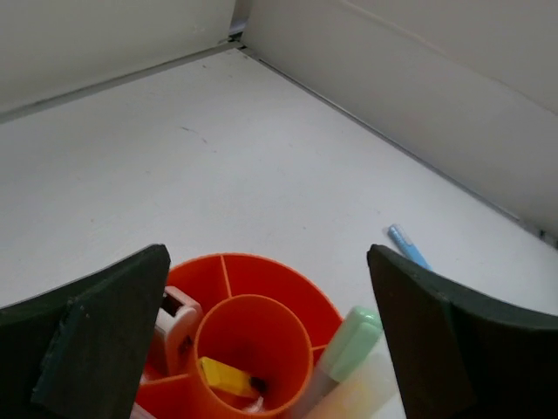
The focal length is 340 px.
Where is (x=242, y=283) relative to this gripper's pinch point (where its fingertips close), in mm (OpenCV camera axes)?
(-22, 33, 96)

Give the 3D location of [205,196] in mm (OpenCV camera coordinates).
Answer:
(-86, -20, 387)

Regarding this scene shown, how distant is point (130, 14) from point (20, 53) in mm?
151

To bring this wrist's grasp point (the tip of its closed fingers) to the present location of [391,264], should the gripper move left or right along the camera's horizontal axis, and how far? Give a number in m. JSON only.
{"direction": "right", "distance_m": 0.044}

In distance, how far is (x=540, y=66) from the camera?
0.519 metres

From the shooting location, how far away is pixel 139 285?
0.119 m

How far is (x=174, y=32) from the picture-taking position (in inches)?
21.42

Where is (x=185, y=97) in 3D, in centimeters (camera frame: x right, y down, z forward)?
(-14.1, -17.1, 49.7)

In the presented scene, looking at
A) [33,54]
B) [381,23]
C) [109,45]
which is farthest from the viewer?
[381,23]

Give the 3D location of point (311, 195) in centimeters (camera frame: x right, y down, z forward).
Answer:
(3.9, -2.4, 44.5)

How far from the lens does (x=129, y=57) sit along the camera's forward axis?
1.629 ft

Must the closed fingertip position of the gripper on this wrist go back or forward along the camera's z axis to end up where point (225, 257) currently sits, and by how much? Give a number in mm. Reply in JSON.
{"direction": "forward", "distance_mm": 82}

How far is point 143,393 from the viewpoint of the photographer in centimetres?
17.1

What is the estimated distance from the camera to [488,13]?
51.7 centimetres

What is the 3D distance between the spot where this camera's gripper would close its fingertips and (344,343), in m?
0.088

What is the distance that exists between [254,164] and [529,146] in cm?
47.5

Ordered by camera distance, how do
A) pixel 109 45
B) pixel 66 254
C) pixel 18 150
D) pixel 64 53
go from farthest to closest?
pixel 109 45 → pixel 64 53 → pixel 18 150 → pixel 66 254

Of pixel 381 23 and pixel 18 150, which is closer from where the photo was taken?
pixel 18 150

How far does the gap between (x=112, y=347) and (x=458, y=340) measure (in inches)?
3.68

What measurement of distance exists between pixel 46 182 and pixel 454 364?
381 mm

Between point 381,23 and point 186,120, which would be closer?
point 186,120

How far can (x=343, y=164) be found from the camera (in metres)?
0.515

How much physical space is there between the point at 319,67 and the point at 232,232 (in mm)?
461

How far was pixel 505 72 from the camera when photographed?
0.544 meters

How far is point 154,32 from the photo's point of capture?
50.9cm

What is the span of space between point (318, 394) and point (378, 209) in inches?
12.25

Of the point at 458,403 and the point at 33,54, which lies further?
the point at 33,54
